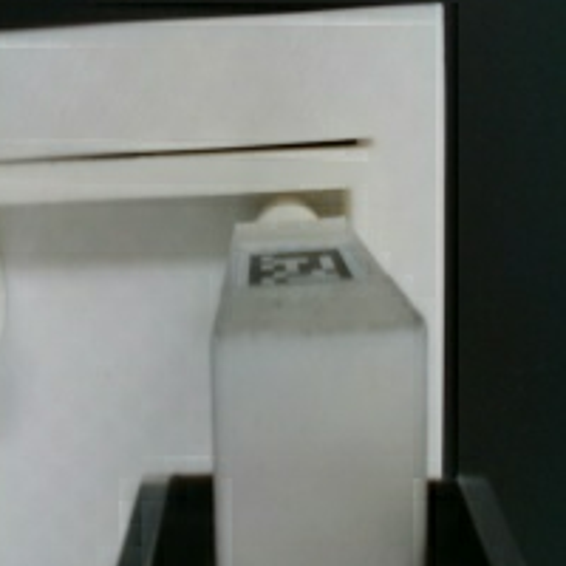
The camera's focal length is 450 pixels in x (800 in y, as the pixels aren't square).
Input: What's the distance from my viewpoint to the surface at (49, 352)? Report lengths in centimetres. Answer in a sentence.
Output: The z-distance from the camera to the surface at (49, 352) is 16 cm.
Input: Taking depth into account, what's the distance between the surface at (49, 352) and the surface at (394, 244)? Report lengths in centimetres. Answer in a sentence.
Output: The actual distance between the surface at (49, 352) and the surface at (394, 244) is close to 12 cm.
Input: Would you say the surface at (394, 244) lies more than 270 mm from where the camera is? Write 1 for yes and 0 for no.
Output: 0
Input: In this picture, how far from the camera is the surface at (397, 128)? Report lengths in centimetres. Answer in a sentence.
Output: In this image, the depth of the surface at (397, 128) is roughly 13 cm.
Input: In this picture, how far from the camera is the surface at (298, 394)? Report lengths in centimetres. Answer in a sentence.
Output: The camera is separated from the surface at (298, 394) by 6 cm.
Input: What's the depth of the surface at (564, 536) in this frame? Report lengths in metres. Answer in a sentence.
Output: The estimated depth of the surface at (564, 536) from the camera is 0.17 m.
